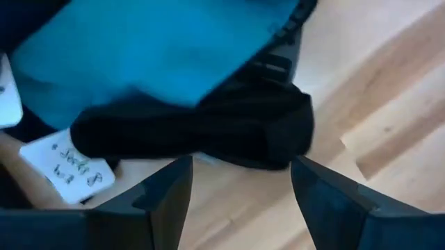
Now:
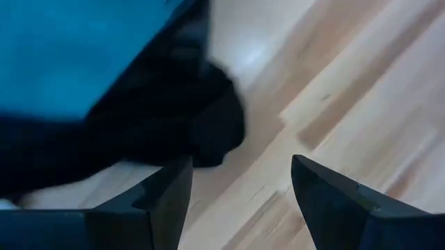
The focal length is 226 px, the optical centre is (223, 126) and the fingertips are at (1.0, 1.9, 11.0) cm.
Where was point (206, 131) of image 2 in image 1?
[280, 136]
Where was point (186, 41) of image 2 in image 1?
[278, 60]
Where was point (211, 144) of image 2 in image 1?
[280, 150]
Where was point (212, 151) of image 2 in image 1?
[279, 156]
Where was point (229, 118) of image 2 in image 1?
[300, 129]
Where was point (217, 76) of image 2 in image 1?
[297, 91]
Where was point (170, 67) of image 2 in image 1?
[263, 78]
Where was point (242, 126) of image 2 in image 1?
[309, 139]
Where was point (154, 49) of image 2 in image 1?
[256, 61]
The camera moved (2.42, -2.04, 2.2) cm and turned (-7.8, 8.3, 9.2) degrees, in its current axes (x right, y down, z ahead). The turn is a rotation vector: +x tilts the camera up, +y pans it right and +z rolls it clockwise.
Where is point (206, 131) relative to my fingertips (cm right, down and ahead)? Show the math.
Same point in image 1: (280, 136)
Lens distortion: small
With the camera's turn undone = (280, 136) rotated by (7.8, -8.3, -9.2) degrees = (245, 99)
Parallax in x = 245 - 206 = 39 px
Pixels from centre = 245 - 223 = 22 px
Depth = (focal length × move right - pixels from centre × move ahead) / parallax = (226 × 2.42 - 22 × 2.2) / 39 = (546.92 - 48.4) / 39 = 498.52 / 39 = 12.8 cm
Right of the camera = (x - centre x) × depth / focal length = (206 - 223) × 12.8 / 226 = -1.0 cm
Down from the camera = (y - centre y) × depth / focal length = (131 - 126) × 12.8 / 226 = 0.3 cm
From the fingertips = (right, down, depth) - fingertips = (-1.0, 0.3, 12.8) - (1.0, 1.9, 11.0) = (-2.0, -1.6, 1.8) cm
Between the fingers? no
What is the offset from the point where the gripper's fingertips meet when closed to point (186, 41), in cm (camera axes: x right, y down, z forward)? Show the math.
Same point in image 1: (278, 60)
Lens distortion: small
With the camera's turn undone = (278, 60) rotated by (7.8, -8.3, -9.2) degrees = (232, 21)
Parallax in x = 232 - 186 = 46 px
Pixels from centre = 232 - 223 = 9 px
Depth = (focal length × move right - pixels from centre × move ahead) / parallax = (226 × 2.42 - 9 × 2.2) / 46 = (546.92 - 19.8) / 46 = 527.12 / 46 = 11.5 cm
Right of the camera = (x - centre x) × depth / focal length = (186 - 223) × 11.5 / 226 = -1.9 cm
Down from the camera = (y - centre y) × depth / focal length = (41 - 126) × 11.5 / 226 = -4.3 cm
From the fingertips = (right, down, depth) - fingertips = (-1.9, -4.3, 11.5) - (1.0, 1.9, 11.0) = (-2.9, -6.2, 0.5) cm
Between the fingers? no
